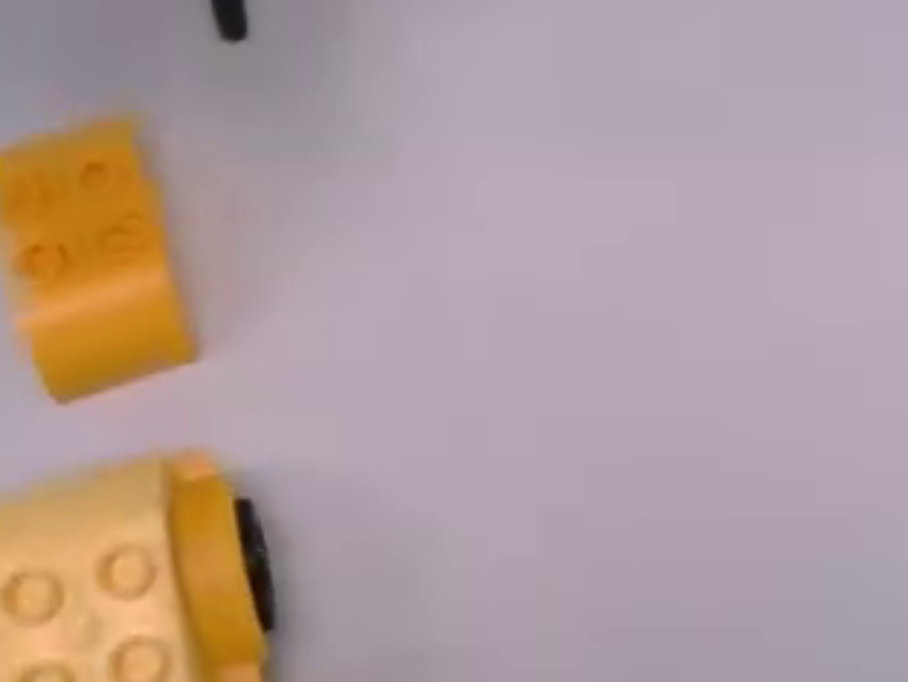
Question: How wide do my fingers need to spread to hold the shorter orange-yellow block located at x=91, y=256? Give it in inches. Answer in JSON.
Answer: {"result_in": 1.3}

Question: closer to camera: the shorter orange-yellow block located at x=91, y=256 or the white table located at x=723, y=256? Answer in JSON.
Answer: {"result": "shorter orange-yellow block"}

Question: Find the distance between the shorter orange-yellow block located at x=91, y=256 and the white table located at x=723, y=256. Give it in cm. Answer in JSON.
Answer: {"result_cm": 14.4}

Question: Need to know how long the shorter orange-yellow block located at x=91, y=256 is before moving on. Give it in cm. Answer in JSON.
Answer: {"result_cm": 5.6}

